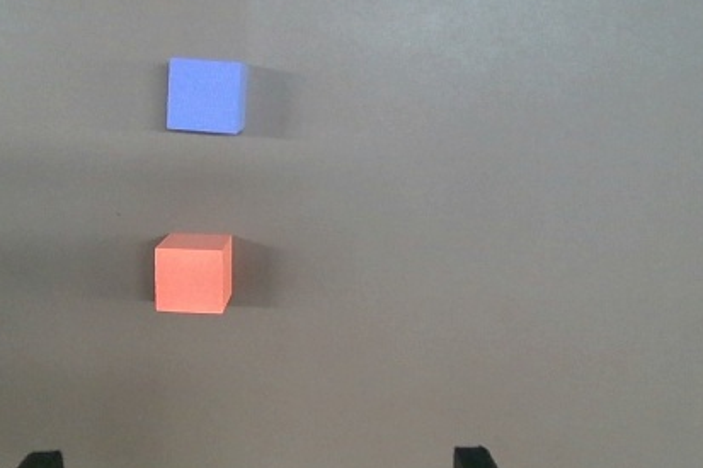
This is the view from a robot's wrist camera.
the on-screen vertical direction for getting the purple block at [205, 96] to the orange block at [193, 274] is down
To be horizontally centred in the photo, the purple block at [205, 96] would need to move right.
